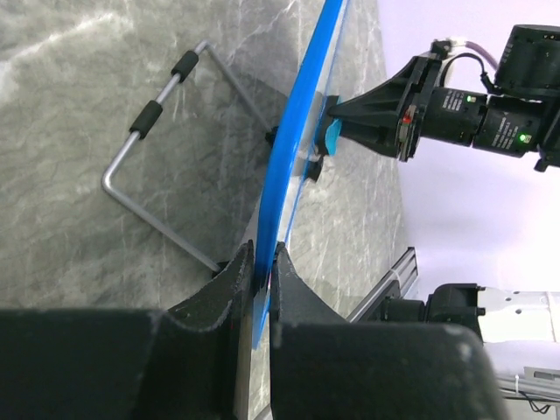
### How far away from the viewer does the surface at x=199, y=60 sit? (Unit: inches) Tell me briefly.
Looking through the camera, the surface at x=199, y=60 is about 10.4 in away.

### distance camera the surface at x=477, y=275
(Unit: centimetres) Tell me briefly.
From the lens, the surface at x=477, y=275 is about 75.1 cm away.

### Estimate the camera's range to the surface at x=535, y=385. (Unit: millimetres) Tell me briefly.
In camera coordinates, the surface at x=535, y=385 has a depth of 696 mm.

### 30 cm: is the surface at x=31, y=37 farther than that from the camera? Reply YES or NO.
NO

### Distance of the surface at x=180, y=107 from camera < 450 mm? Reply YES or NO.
YES

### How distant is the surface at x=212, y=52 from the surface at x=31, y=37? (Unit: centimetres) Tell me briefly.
The surface at x=31, y=37 and the surface at x=212, y=52 sit about 13.5 cm from each other.

